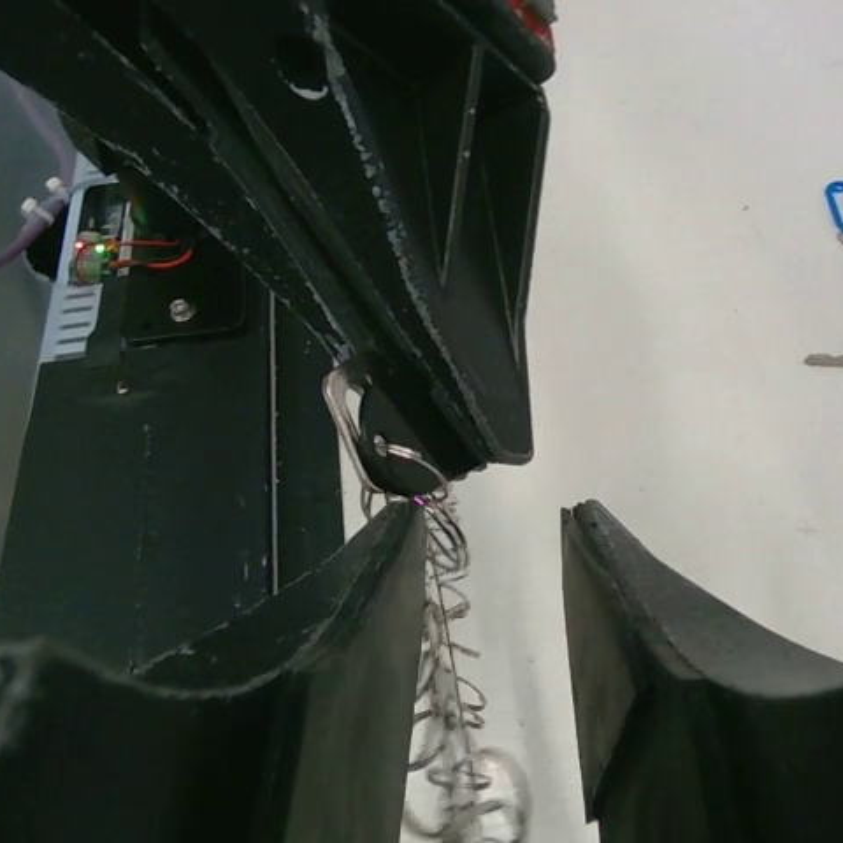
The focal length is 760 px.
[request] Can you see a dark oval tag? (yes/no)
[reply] Yes
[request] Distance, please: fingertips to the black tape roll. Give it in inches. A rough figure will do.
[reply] Black tape roll not found
